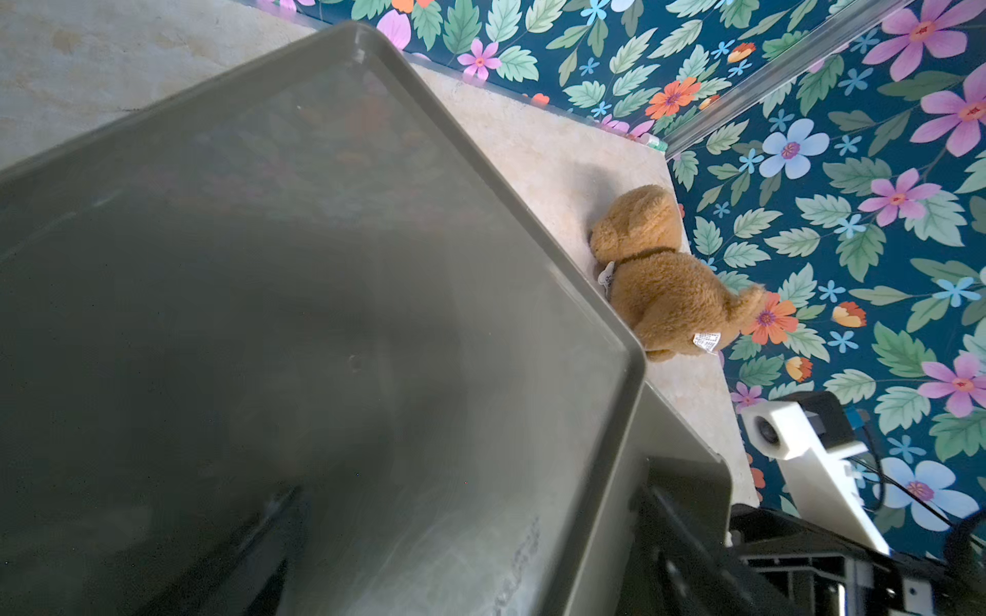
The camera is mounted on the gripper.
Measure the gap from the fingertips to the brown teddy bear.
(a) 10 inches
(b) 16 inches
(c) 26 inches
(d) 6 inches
(b) 16 inches
